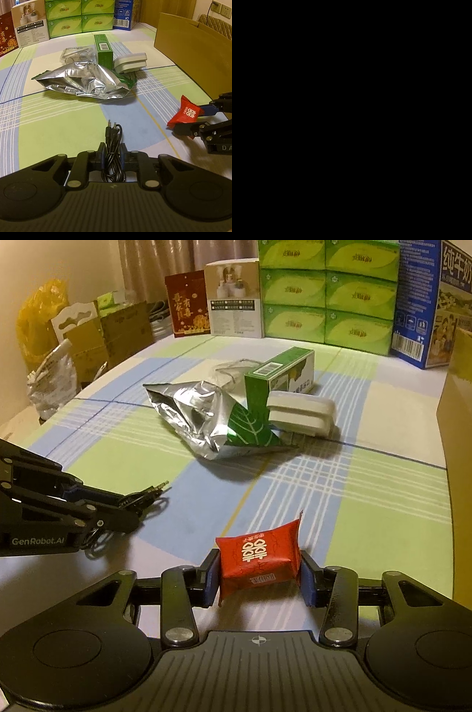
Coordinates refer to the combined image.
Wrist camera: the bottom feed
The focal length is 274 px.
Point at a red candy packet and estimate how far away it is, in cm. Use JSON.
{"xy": [259, 560], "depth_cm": 12.6}
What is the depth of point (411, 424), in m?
0.28
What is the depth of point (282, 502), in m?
0.22
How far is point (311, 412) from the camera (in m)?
0.22
